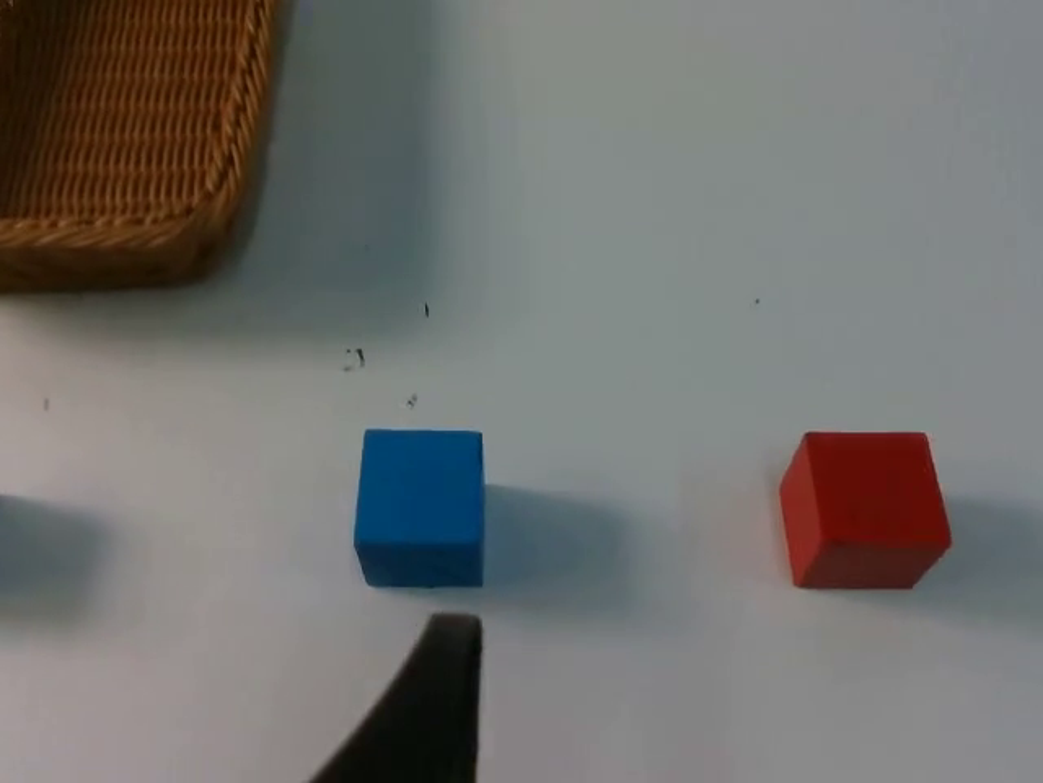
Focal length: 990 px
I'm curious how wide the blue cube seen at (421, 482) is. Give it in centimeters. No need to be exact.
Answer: I'd estimate 5 cm.
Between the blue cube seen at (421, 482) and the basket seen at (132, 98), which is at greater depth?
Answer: It's the basket.
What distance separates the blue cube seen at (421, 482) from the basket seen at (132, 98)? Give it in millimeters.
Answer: I'd say 335 mm.
